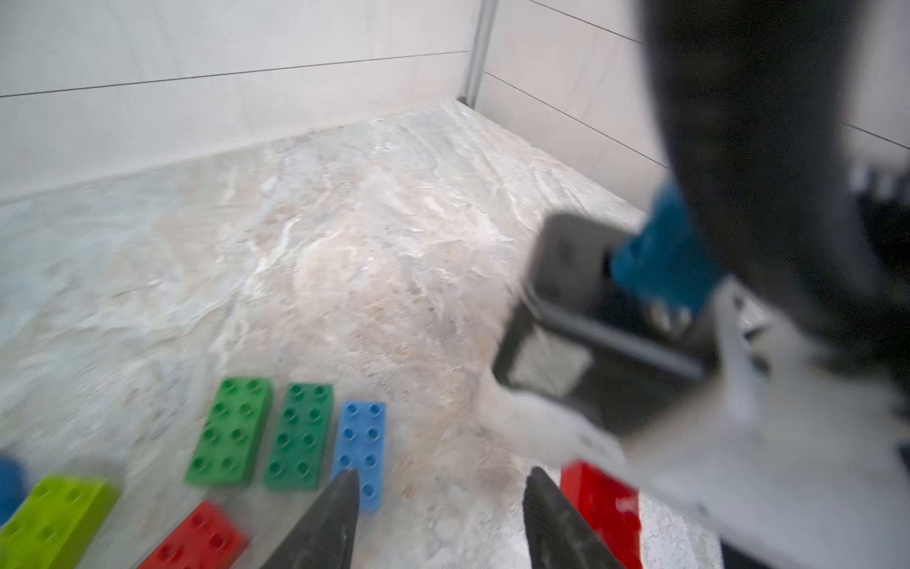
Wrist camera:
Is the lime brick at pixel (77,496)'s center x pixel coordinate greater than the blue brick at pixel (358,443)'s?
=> no
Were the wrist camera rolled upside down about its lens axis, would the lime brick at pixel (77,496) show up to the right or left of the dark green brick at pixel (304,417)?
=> right
